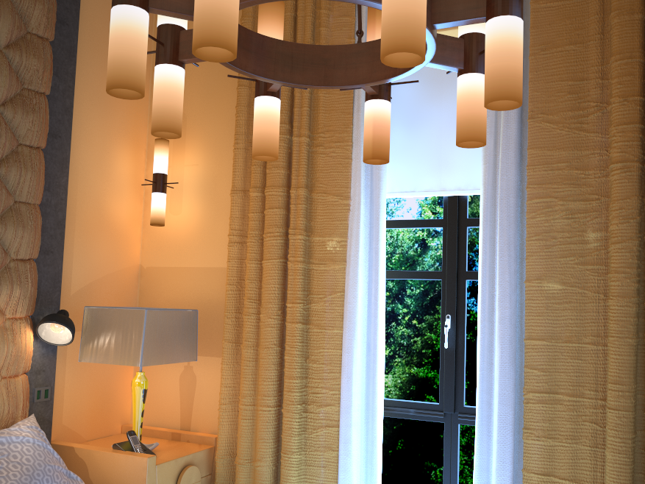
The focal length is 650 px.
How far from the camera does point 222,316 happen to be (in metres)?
3.97

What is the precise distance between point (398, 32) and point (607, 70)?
88.6 inches

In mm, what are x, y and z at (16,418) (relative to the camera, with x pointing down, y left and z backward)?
(878, 1524, -3248)

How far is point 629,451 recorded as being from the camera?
2810 millimetres

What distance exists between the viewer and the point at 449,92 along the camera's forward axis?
148 inches

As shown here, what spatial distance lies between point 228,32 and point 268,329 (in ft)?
8.17

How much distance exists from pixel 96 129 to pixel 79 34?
541 mm

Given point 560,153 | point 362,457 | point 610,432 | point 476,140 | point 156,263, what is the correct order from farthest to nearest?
point 156,263, point 362,457, point 560,153, point 610,432, point 476,140

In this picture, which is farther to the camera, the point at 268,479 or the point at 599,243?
the point at 268,479

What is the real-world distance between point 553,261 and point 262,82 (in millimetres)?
1714

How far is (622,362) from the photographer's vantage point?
2852mm

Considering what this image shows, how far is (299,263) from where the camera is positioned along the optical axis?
3.56 metres

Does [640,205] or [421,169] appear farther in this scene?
[421,169]

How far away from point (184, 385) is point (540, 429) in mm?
2124

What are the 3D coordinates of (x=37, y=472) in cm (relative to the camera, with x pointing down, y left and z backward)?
(105, 130, -296)

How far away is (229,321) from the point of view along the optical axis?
3.72m

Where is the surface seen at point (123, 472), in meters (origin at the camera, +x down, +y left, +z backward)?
(1.17, 1.01, -3.30)

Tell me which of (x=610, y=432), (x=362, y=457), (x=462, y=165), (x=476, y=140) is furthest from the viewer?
(x=462, y=165)

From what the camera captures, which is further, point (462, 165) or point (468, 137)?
point (462, 165)

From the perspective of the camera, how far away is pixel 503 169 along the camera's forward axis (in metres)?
3.23

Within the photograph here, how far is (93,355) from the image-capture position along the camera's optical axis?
345 centimetres

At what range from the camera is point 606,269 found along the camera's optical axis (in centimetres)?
300

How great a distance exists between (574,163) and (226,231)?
6.69ft
